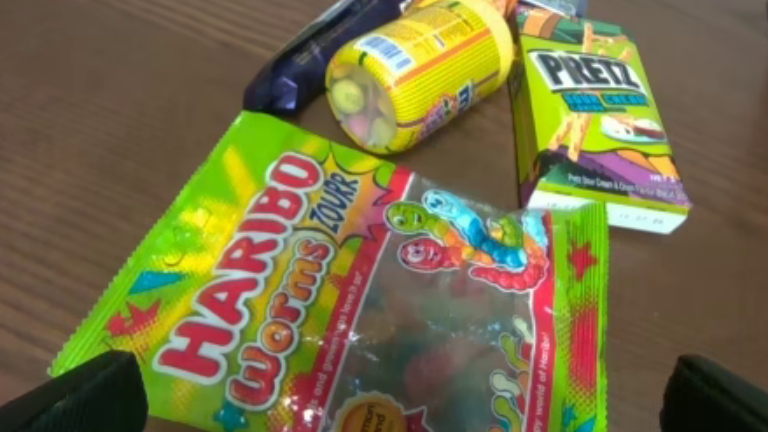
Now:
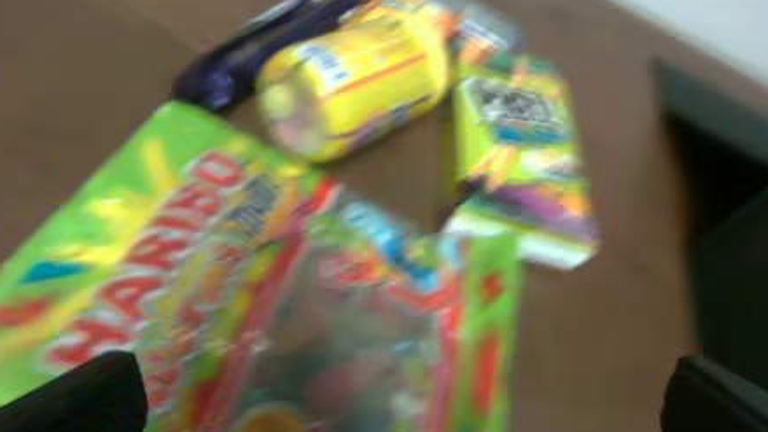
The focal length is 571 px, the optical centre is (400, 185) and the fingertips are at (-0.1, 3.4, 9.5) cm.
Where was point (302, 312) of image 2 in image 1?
[390, 301]
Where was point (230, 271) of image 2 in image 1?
[317, 267]
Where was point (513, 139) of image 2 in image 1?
[588, 106]
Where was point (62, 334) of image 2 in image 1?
[171, 339]
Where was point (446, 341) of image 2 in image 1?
[541, 318]
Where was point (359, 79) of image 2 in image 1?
[422, 65]
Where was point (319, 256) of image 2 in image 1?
[402, 244]
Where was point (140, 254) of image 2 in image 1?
[233, 258]
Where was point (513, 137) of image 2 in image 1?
[588, 104]
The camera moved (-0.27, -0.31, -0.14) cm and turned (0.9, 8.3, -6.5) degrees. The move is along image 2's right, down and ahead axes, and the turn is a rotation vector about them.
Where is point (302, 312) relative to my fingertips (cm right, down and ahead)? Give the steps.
Same point in image 1: (390, 301)
Lens distortion: small
With the camera's turn undone = (390, 301) rotated by (-0.9, -8.3, 6.5) degrees = (293, 306)
Shift in x = 293 - 302 = -9 px, too small to triangulate
Depth by eye ≈ 21.4 cm
Right of the camera = (x - centre x) * depth / focal length = (302 - 400) * 21.4 / 571 = -3.7 cm
Down from the camera = (y - centre y) * depth / focal length = (312 - 185) * 21.4 / 571 = 4.8 cm
From the fingertips = (right, down, depth) - fingertips = (-3.7, 4.8, 21.4) - (-0.1, 3.4, 9.5) = (-3.6, 1.4, 11.9) cm
Is that point where the fingertips would close? no
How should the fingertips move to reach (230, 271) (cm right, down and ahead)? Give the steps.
Same point in image 1: (317, 267)
Lens distortion: small, but the shift is too small to rely on once the turn is undone
Depth by eye ≈ 21.4 cm
Right of the camera = (x - centre x) * depth / focal length = (230 - 400) * 21.4 / 571 = -6.4 cm
Down from the camera = (y - centre y) * depth / focal length = (271 - 185) * 21.4 / 571 = 3.2 cm
From the fingertips = (right, down, depth) - fingertips = (-6.4, 3.2, 21.4) - (-0.1, 3.4, 9.5) = (-6.3, -0.2, 11.9) cm
Is that point where the fingertips would close? no
